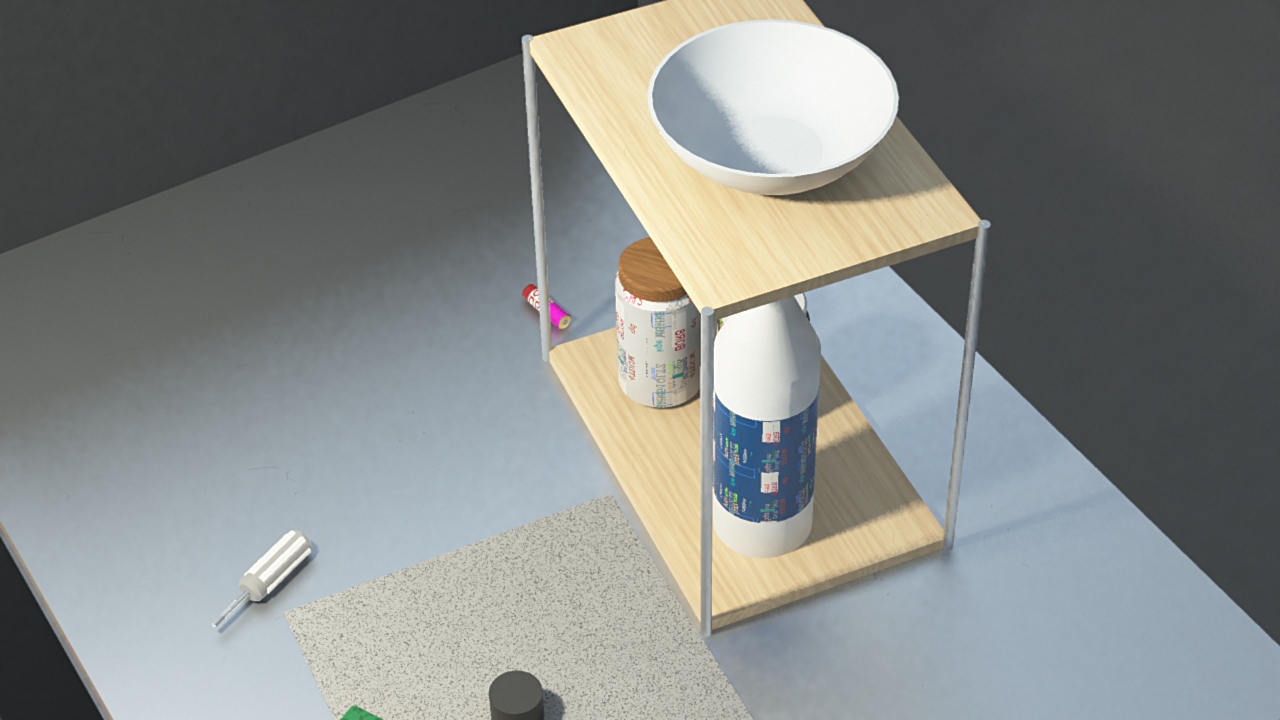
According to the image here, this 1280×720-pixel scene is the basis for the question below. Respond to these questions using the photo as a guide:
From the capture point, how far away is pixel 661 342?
1.86 metres

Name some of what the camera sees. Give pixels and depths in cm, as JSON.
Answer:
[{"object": "screwdriver", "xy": [270, 569], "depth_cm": 179.1}, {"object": "jar", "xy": [655, 329], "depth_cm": 184.9}]

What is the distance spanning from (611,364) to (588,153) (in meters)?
0.28

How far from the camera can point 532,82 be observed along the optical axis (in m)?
1.77

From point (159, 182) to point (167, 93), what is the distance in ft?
0.31

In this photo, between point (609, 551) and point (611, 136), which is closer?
point (611, 136)

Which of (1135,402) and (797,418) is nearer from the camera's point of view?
(797,418)

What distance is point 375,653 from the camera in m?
1.76

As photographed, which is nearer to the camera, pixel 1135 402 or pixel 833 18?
pixel 1135 402

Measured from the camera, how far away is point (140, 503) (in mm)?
1869

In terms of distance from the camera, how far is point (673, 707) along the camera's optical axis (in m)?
1.72

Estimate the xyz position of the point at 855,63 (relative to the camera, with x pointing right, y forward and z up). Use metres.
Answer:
(0.149, 1.653, 0.205)

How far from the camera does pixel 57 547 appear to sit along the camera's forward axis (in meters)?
1.84

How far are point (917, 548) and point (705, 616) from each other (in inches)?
7.02

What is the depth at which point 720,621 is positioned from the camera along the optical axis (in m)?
1.77

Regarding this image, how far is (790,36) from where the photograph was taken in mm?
1671

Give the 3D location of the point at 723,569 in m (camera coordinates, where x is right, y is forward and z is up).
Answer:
(0.063, 1.798, -0.157)

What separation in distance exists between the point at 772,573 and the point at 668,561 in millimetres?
80
